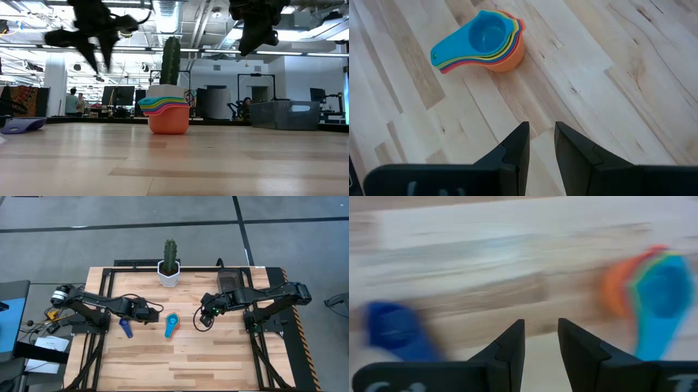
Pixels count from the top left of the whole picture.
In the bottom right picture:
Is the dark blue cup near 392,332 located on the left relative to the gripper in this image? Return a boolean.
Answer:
True
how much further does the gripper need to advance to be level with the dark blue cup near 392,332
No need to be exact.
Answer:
6 centimeters
